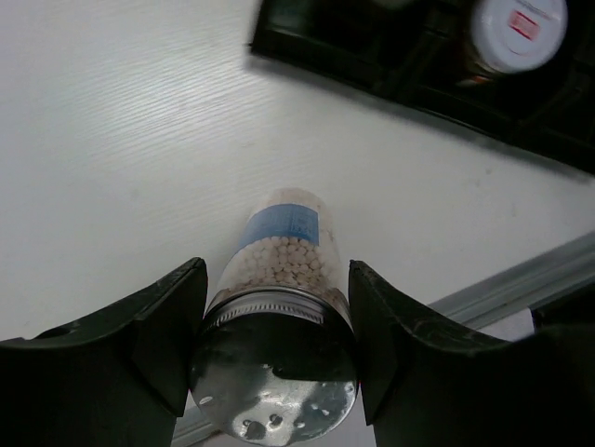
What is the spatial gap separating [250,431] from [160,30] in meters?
0.29

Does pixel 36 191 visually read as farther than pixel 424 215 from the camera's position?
No

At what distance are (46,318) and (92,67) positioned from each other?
20.8cm

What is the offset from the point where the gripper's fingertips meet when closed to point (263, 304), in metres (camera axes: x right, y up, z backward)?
(-0.003, -0.006, 0.042)

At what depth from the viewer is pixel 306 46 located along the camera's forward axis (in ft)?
0.87

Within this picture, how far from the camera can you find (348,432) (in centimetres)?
37.1

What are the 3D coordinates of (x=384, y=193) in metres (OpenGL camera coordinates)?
(0.087, 0.031, -0.340)

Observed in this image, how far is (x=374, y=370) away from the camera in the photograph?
0.339 ft

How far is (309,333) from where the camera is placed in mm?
106

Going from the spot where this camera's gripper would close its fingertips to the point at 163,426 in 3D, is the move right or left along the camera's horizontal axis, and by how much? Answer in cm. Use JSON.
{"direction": "left", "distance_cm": 2.9}

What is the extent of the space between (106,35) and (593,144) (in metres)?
0.41

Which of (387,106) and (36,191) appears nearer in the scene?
(36,191)

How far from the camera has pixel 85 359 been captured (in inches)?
2.42

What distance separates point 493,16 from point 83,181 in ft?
1.05

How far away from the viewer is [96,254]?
303 millimetres

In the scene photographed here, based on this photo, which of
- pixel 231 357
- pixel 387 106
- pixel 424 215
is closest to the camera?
pixel 231 357

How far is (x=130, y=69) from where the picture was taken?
0.938 feet

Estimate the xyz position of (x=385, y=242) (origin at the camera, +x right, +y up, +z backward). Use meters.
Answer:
(0.090, -0.015, -0.348)

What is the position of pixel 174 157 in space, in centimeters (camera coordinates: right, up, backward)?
(-9.7, 5.7, -30.3)

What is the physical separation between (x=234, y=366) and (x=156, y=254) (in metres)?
0.23

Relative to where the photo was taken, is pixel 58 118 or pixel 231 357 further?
pixel 58 118

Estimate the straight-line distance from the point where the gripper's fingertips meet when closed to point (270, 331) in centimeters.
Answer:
4.5

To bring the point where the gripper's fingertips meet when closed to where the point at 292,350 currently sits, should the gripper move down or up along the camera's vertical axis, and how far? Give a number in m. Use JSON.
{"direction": "down", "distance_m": 0.020}

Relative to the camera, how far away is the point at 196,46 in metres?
0.29

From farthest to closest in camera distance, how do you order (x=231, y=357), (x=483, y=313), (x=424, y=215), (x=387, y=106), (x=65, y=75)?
(x=483, y=313) > (x=424, y=215) > (x=387, y=106) > (x=65, y=75) > (x=231, y=357)

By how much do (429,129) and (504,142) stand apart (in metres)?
0.07

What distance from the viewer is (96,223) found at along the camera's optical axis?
0.30 m
